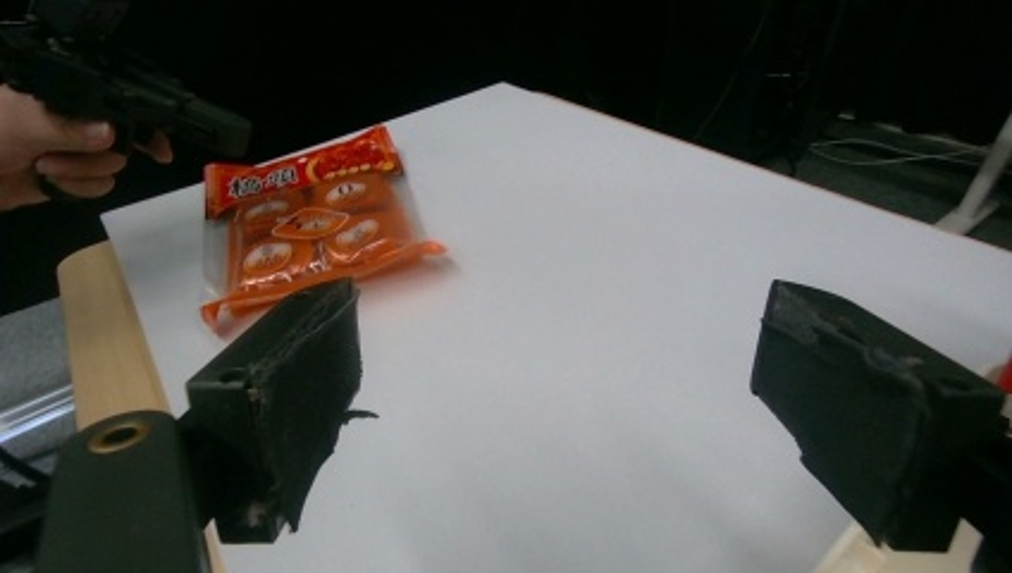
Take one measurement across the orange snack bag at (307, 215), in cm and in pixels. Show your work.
Physical size ~ 18.2 cm
Opposite edges: (205, 251), (403, 182)
Apparent size = sqrt((403 - 205)**2 + (251 - 182)**2) = 210 px
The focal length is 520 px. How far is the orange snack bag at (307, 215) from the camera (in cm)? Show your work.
Depth = focal length * physical size / apparent size = 520 * 18.2 / 210 = 45.1 cm
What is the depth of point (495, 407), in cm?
29.3
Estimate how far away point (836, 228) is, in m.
0.401
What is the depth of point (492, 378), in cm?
31.0
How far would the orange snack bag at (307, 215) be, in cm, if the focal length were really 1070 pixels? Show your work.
Depth = focal length * physical size / apparent size = 1070 * 18.2 / 210 = 92.7 cm
